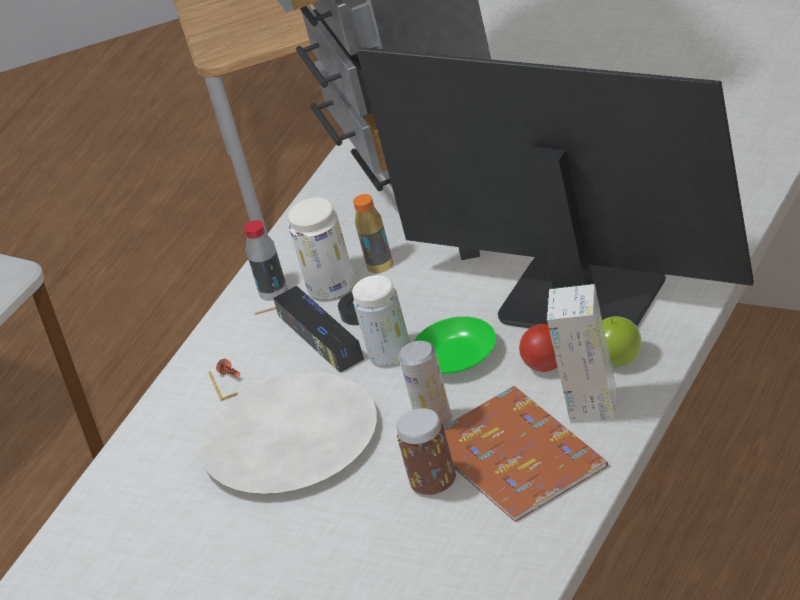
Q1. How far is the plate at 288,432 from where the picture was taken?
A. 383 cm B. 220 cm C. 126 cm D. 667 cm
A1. A

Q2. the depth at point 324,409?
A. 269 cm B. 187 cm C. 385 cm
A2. C

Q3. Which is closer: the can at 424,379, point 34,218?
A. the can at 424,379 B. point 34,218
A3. A

